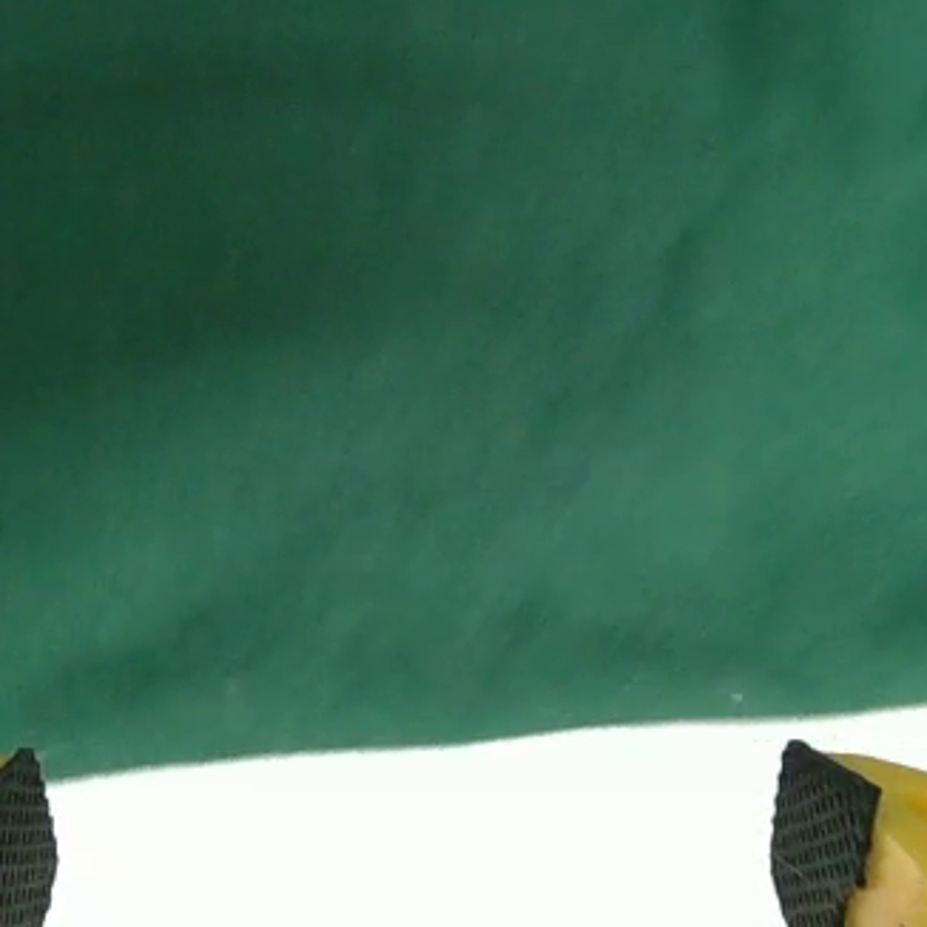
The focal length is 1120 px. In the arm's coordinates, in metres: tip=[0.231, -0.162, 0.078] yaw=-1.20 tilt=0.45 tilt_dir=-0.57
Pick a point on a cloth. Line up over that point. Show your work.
Cloth: pixel (499, 226)
Where the gripper would land: (265, 612)
Error right in the image ~ 0.032 m
Error up in the image ~ 0.047 m
Image right, in the arm's axes = (cos(yaw), sin(yaw)) = (cos(-1.20), sin(-1.20)) = (0.362, -0.932)
Image up, in the arm's axes = (-sin(yaw), cos(yaw)) = (0.932, 0.362)
Move = error right * image right + error up * image up = 0.032 * (0.362, -0.932) + 0.047 * (0.932, 0.362) = (0.055, -0.013) m
Target = tip + move = (0.231, -0.162) + (0.055, -0.013) = (0.286, -0.175) m
Length of the move = sqrt(0.055**2 + (-0.013)**2) = 0.057 m
Lined up before moving (within 0.02 m)? 0.057 >= 0.02, so no
